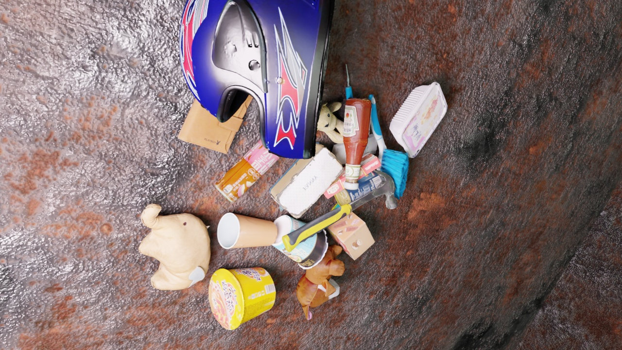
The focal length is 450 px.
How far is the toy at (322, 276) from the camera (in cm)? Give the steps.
Endpoints: (342, 249), (296, 296)
True size ≈ 17.4 cm
Size in the image = √((342 - 296)² + (296 - 249)²) = 66 px
Depth = focal length · true size / size in the image = 450 · 17.4 / 66 = 118.6 cm
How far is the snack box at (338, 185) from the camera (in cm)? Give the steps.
Endpoints: (323, 193), (378, 158)
True size ≈ 15.7 cm
Size in the image = √((378 - 323)² + (193 - 158)²) = 65 px
Depth = focal length · true size / size in the image = 450 · 15.7 / 65 = 108.7 cm
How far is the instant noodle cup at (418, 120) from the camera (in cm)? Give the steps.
Endpoints: (440, 85), (399, 144)
True size ≈ 18.4 cm
Size in the image = √((440 - 399)² + (144 - 85)²) = 72 px
Depth = focal length · true size / size in the image = 450 · 18.4 / 72 = 115.0 cm
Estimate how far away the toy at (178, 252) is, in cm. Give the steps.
Endpoints: (160, 205), (160, 290)
True size ≈ 17.1 cm
Size in the image = 290 - 205 = 85 px
Depth = focal length · true size / size in the image = 450 · 17.1 / 85 = 90.5 cm
